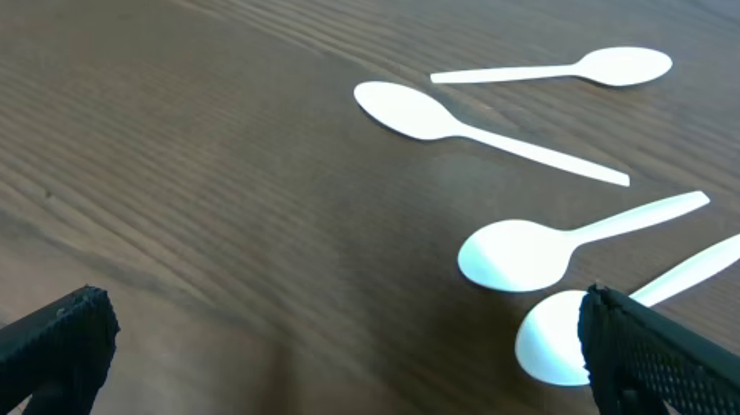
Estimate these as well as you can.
To get the tool pointing straight at the white spoon near x=547, y=343, which way do I go and by how much? Report lengths in inches. Count right and up as positive.
=> +3.5, -3.9
The white spoon near x=547, y=343 is how far from the camera? Report lengths in inches.
=> 8.4
